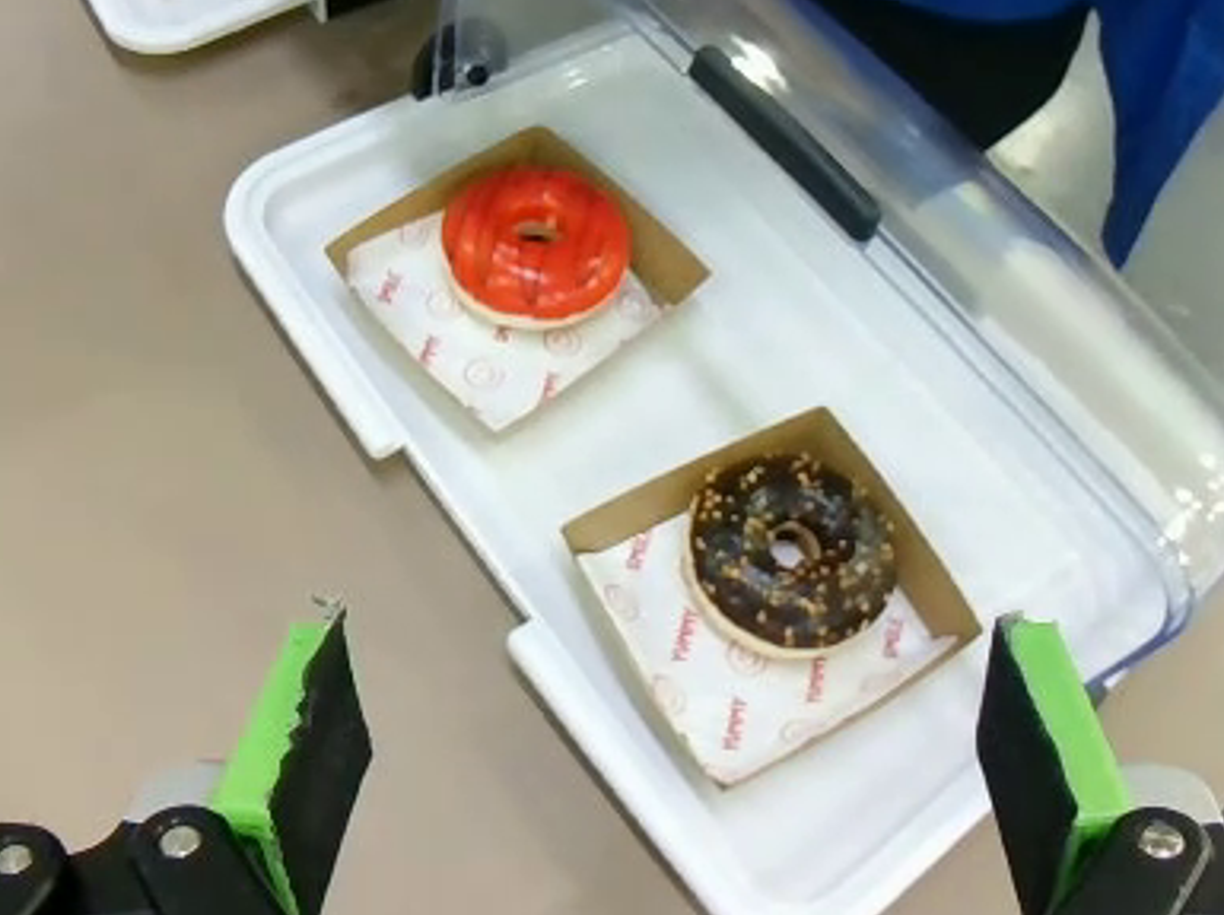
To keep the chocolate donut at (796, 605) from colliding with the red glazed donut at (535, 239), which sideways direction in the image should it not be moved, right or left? Left.
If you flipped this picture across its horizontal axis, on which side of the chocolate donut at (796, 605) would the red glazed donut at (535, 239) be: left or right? Left.
